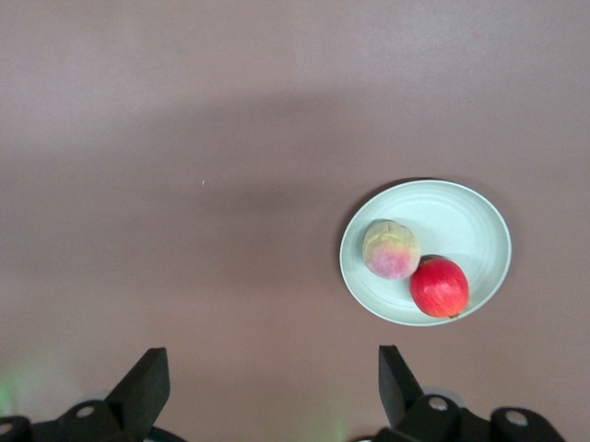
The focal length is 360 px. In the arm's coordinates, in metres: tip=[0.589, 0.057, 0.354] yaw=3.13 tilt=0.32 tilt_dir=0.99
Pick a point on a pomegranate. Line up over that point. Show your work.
Pomegranate: at (439, 286)
Going straight down, the gripper lands at: (332, 169)
Gap right in the image ≈ 0.146 m
Gap up in the image ≈ -0.135 m
Image right, in the arm's axes = (cos(yaw), sin(yaw)) = (cos(3.13), sin(3.13)) = (-1.000, 0.012)
Image up, in the arm's axes = (-sin(yaw), cos(yaw)) = (-0.012, -1.000)
Move = gap right × image right + gap up × image up = 0.146 × (-1.000, 0.012) + (-0.135) × (-0.012, -1.000) = (-0.144, 0.137) m
New position = tip + move = (0.589, 0.057) + (-0.144, 0.137) = (0.445, 0.194) m
Length of the move = √((-0.144)² + 0.137²) = 0.199 m
Lined up already (within 0.02 m)? 0.199 ≥ 0.02, so no
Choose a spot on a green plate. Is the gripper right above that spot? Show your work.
Green plate: at (461, 226)
Going straight down, the gripper lands at: (332, 169)
Gap right in the image ≈ 0.177 m
Gap up in the image ≈ -0.072 m
Image right, in the arm's axes = (cos(yaw), sin(yaw)) = (cos(3.13), sin(3.13)) = (-1.000, 0.012)
Image up, in the arm's axes = (-sin(yaw), cos(yaw)) = (-0.012, -1.000)
Move = gap right × image right + gap up × image up = 0.177 × (-1.000, 0.012) + (-0.072) × (-0.012, -1.000) = (-0.176, 0.074) m
New position = tip + move = (0.589, 0.057) + (-0.176, 0.074) = (0.413, 0.131) m
Length of the move = √((-0.176)² + 0.074²) = 0.191 m
Lined up (within 0.02 m)? 0.191 ≥ 0.02, so no
